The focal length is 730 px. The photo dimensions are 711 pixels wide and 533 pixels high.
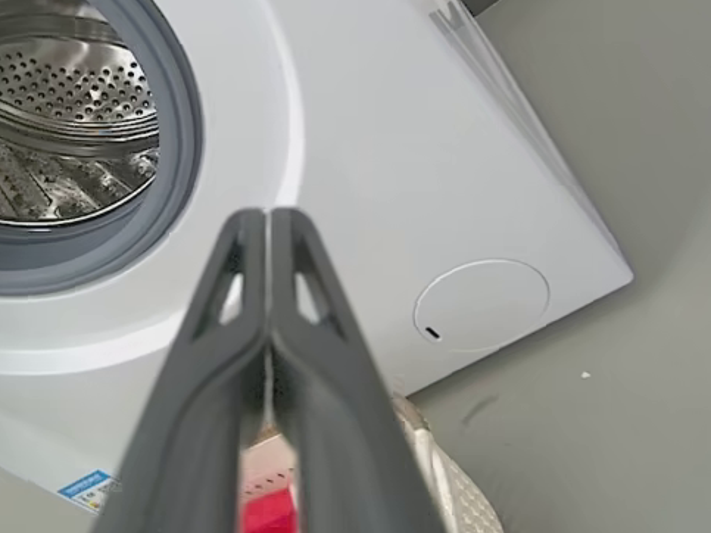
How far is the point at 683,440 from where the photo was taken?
0.585 m

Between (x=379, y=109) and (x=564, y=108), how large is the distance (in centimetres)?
43.2

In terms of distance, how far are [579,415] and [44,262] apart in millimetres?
468

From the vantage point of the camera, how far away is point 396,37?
18.17 inches

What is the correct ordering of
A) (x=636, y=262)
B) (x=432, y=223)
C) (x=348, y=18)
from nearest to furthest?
(x=348, y=18), (x=432, y=223), (x=636, y=262)

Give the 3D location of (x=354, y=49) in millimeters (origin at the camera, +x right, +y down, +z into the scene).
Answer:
(-1, -140, 463)

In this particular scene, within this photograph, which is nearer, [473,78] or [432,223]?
[473,78]

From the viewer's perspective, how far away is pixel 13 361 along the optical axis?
25.43 inches

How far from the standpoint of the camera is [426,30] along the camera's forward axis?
462 millimetres

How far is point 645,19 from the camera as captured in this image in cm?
86.1

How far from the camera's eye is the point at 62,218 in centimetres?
66.5

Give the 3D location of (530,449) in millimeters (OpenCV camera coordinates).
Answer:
(144, 152, 657)

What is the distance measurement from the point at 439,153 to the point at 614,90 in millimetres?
391

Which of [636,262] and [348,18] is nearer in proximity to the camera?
[348,18]

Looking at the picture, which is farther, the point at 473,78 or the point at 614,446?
the point at 614,446

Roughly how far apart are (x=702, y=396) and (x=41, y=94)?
2.548 feet

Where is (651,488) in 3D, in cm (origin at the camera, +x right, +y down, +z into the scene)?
(21.3, 16.0, 58.1)

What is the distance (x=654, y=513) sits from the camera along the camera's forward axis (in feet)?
1.870

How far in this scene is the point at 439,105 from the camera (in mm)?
501

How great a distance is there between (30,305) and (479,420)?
1.367 ft

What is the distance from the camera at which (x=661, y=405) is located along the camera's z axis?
610mm

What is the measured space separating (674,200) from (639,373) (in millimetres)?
173

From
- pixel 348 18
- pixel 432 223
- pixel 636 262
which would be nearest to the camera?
pixel 348 18
